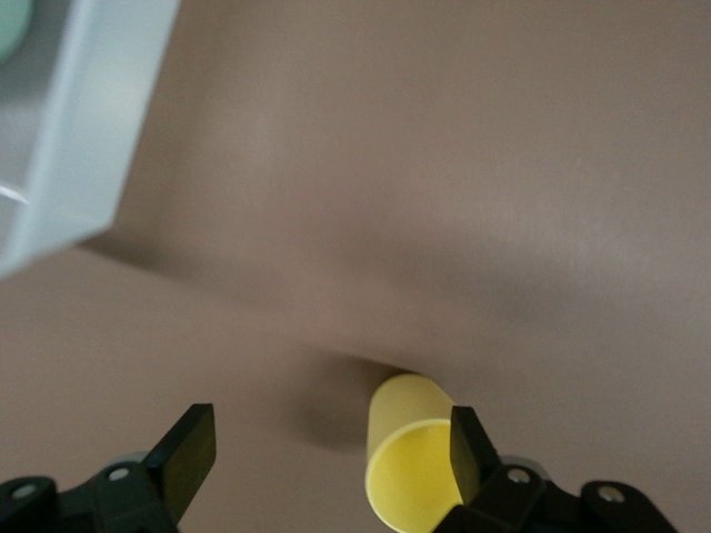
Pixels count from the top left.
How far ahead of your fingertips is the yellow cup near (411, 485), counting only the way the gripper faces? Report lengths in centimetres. about 10.4 centimetres
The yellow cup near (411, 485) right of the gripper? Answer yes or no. yes
